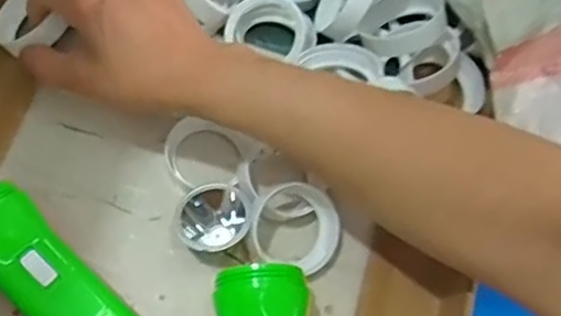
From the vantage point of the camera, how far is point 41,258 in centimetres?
34.7

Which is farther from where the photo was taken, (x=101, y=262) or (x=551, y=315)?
(x=101, y=262)

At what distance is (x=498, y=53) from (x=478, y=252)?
5.92 inches

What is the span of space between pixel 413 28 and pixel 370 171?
16.1cm

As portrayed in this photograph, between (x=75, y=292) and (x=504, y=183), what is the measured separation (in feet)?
0.704

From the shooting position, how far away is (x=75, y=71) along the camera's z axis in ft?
1.221

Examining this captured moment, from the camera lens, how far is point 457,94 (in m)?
0.489

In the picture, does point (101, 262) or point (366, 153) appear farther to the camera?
point (101, 262)

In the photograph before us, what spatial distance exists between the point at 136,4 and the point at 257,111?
9.1 cm

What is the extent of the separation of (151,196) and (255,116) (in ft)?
0.332

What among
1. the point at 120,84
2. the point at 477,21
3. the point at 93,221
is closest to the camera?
the point at 120,84

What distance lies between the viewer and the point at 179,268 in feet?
1.314

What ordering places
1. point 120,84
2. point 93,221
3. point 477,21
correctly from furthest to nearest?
point 477,21 > point 93,221 > point 120,84

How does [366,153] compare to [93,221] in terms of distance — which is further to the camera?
[93,221]

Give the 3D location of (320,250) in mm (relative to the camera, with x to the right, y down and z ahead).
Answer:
(23, 55, 414)

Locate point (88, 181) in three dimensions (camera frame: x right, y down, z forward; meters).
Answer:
(-0.117, 0.014, 0.413)

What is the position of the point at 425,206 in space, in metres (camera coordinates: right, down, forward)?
(0.066, 0.023, 0.328)

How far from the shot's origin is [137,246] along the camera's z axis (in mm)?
402

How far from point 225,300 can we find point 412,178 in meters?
0.117

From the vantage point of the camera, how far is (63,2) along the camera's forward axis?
0.380 metres

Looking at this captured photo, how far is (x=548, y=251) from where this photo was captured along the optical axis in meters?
0.313

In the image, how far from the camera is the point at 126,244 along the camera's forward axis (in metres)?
0.402

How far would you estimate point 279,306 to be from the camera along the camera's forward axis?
357mm
